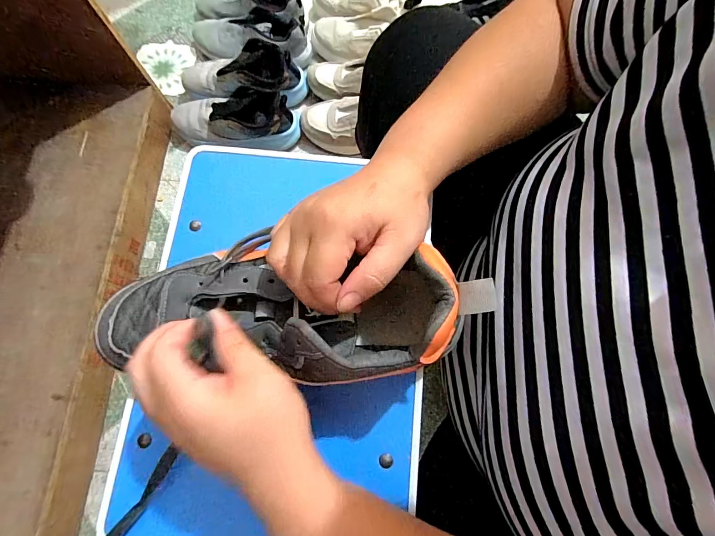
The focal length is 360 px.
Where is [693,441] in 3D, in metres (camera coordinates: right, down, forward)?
(0.146, 0.075, 0.158)

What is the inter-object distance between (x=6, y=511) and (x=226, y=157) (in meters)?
0.677

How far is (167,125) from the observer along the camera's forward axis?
0.821 metres

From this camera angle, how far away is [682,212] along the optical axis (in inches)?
7.25

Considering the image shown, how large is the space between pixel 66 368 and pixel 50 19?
1.885 ft

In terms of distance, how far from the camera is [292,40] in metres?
0.809

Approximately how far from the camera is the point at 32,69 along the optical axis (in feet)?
2.070

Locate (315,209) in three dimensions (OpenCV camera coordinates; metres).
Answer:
(-0.025, -0.035, 0.216)

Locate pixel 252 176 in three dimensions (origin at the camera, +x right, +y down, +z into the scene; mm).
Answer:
(-105, -91, 358)

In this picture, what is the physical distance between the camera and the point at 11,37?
0.577m

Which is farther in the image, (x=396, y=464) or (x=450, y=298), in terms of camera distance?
(x=396, y=464)

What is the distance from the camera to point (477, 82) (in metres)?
0.261

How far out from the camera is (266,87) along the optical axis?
31.50 inches

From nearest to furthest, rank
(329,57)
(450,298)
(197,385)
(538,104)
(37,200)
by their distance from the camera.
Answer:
(197,385) → (450,298) → (538,104) → (37,200) → (329,57)

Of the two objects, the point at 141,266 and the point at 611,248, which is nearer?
the point at 611,248

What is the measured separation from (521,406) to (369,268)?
0.140 m

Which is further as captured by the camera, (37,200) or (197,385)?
(37,200)

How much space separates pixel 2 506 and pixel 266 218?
0.656 metres

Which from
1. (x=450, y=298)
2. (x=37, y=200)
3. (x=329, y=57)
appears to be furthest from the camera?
(x=329, y=57)

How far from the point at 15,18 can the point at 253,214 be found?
22.51 inches

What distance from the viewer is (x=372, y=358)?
0.736 ft

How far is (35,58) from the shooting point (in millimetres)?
620

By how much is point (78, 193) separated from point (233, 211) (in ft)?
1.752
